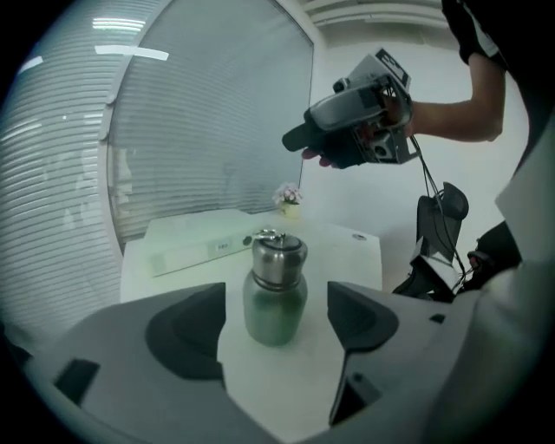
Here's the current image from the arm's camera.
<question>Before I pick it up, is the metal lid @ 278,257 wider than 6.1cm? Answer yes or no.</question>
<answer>No.</answer>
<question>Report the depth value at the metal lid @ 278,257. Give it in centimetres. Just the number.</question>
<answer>10.1</answer>
